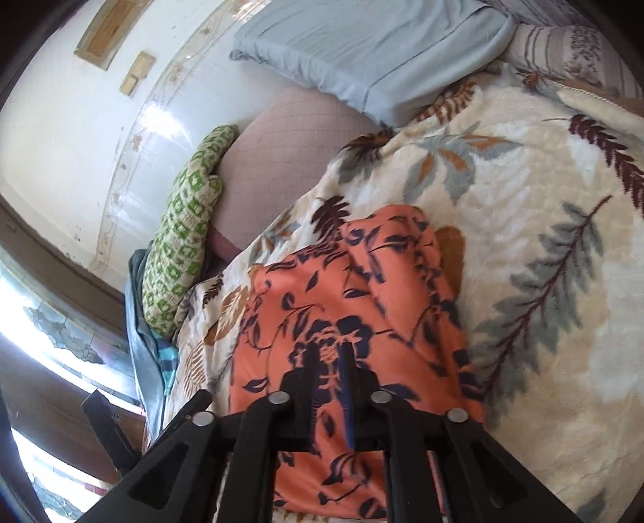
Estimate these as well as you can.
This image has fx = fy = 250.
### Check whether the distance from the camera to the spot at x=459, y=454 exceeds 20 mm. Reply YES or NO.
YES.

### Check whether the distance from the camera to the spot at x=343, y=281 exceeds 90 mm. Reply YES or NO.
YES.

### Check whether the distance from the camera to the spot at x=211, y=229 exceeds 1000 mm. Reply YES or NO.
NO.

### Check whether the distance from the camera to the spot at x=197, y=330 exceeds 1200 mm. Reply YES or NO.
NO.

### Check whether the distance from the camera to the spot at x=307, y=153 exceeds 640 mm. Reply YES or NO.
NO.

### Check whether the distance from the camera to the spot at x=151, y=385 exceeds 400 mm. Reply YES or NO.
YES.

